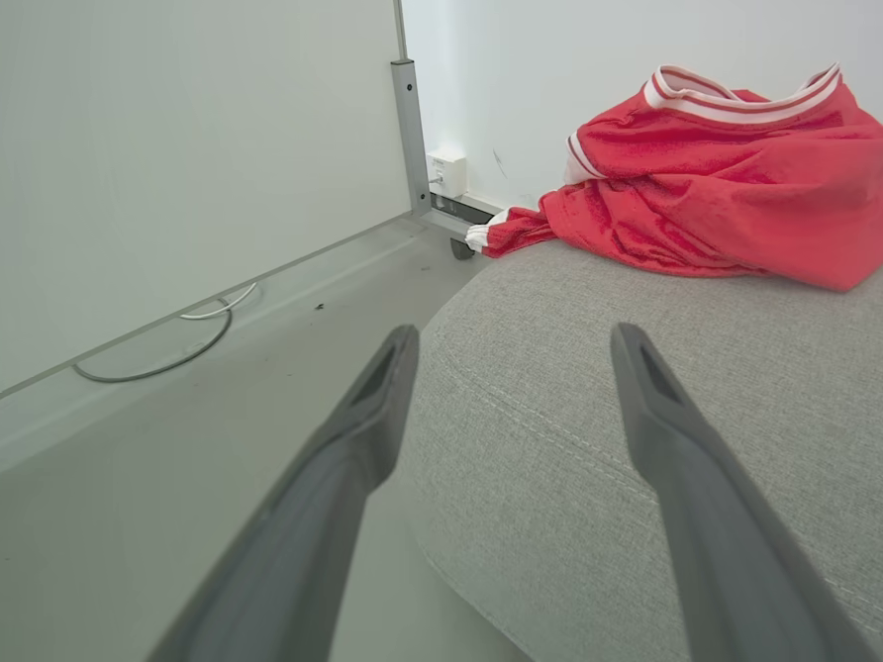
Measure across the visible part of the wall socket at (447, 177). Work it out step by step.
Real size ≈ 10.6 cm
Edges: (446, 149), (449, 196)
Size in the image = √((449 - 446)² + (196 - 149)²) = 47 px
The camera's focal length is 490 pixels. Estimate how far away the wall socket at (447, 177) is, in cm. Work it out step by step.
Distance = focal length · real size / size in the image = 490 · 10.6 / 47 = 110.5 cm
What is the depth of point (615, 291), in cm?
33.4
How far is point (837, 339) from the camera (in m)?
0.279
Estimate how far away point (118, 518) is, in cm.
53.6
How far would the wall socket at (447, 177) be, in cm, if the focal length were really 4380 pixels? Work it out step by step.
Distance = focal length · real size / size in the image = 4380 · 10.6 / 47 = 987.8 cm
